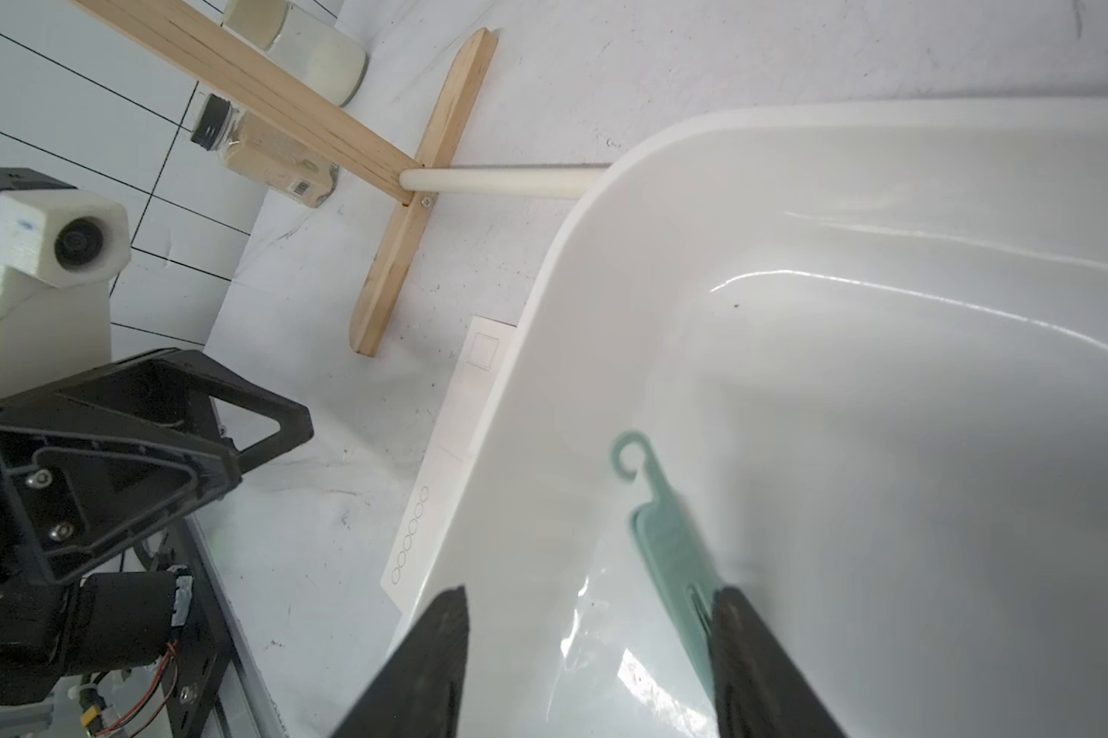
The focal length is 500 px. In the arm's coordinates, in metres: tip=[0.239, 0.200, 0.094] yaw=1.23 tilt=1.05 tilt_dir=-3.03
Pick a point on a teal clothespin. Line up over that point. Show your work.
Teal clothespin: pixel (669, 546)
Where the gripper would land: (743, 604)
Error right in the image ≈ -0.021 m
Error up in the image ≈ 0.015 m
Image right, in the arm's axes = (cos(yaw), sin(yaw)) = (cos(1.23), sin(1.23)) = (0.334, 0.942)
Image up, in the arm's axes = (-sin(yaw), cos(yaw)) = (-0.942, 0.334)
Move = error right × image right + error up × image up = -0.021 × (0.334, 0.942) + 0.015 × (-0.942, 0.334) = (-0.021, -0.015) m
New position = tip + move = (0.239, 0.200) + (-0.021, -0.015) = (0.218, 0.185) m
Distance to move = √((-0.021)² + (-0.015)²) = 0.026 m
Lined up already (within 0.02 m)? 0.026 ≥ 0.02, so no
